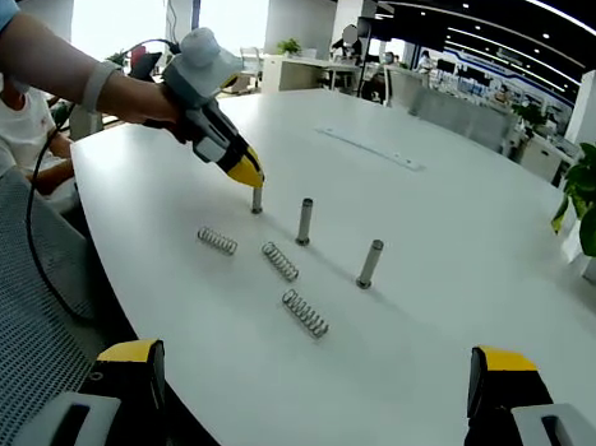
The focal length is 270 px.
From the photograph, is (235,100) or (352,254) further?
(235,100)

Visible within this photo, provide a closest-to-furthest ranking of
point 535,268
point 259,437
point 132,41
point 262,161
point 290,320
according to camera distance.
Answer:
point 259,437
point 290,320
point 535,268
point 262,161
point 132,41

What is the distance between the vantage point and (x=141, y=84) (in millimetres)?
228

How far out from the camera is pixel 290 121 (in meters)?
0.721

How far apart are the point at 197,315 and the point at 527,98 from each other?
6403 mm

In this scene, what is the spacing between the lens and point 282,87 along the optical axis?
3575 millimetres

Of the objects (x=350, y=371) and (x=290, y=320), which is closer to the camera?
(x=350, y=371)

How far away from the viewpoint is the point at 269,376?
19.2 centimetres

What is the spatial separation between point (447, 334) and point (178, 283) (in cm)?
28.1

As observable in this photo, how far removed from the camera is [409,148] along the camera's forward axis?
0.664 m

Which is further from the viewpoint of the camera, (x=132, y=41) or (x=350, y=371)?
(x=132, y=41)

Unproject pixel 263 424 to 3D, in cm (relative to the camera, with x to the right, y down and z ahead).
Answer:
(-2.7, 14.8, 15.8)

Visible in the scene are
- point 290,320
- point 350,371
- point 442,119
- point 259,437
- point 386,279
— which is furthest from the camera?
point 442,119

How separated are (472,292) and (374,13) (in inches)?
214.41

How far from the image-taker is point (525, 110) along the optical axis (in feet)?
6.585

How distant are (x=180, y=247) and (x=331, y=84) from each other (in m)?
4.097

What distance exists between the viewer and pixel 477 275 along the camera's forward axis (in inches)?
11.81

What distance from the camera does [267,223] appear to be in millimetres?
349

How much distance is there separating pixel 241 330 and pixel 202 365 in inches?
1.91

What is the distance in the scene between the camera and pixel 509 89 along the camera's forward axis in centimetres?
379.6

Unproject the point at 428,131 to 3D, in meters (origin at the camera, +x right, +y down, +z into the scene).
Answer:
(0.465, -0.329, 0.856)

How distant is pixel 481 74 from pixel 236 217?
6.285 metres

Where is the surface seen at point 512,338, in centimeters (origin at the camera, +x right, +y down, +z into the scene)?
(24.5, 13.5, 21.9)
